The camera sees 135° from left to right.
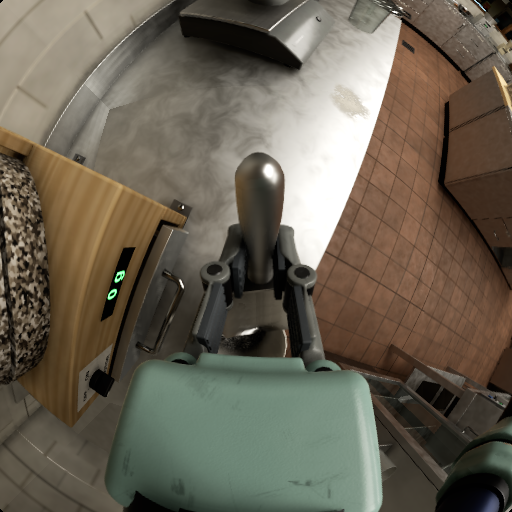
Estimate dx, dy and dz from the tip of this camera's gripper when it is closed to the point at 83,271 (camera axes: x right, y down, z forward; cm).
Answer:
(-14.6, 1.5, 0.3)

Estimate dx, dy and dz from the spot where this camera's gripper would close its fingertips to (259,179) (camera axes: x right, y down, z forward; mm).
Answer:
(-1, -27, -57)

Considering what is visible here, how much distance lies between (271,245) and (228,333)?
13.5 centimetres

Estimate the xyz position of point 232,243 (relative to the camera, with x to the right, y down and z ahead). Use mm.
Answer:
(-13, -7, 122)

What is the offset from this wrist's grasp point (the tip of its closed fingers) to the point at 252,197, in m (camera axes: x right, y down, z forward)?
(-0.004, -0.021, -0.051)

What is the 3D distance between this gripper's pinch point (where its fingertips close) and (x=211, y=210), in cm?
27.0

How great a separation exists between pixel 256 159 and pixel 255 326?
8.48 inches

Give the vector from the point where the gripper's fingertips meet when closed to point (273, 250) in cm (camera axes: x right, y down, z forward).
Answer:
(0.7, -0.1, -1.2)

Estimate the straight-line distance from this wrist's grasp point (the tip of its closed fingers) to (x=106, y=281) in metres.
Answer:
0.157

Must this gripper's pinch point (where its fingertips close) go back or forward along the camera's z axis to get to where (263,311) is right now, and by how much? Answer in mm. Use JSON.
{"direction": "forward", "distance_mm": 91}

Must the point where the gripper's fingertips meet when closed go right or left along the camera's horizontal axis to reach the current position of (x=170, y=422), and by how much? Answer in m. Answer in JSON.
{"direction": "left", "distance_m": 0.023}

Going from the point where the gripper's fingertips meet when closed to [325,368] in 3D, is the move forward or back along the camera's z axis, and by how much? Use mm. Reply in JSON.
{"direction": "back", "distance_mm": 74}

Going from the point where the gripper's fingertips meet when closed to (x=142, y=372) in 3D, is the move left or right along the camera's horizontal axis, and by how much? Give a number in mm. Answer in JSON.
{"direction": "left", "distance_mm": 35}

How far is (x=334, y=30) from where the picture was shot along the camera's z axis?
37.2 cm

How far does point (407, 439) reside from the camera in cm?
41.7

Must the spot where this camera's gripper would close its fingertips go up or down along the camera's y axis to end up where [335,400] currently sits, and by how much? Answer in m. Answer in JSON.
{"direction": "down", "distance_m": 0.039}

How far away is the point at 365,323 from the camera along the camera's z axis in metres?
1.377

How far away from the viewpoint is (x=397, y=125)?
1.316m

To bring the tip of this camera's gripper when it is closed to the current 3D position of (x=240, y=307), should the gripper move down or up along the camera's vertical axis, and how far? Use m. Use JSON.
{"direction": "down", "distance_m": 0.052}
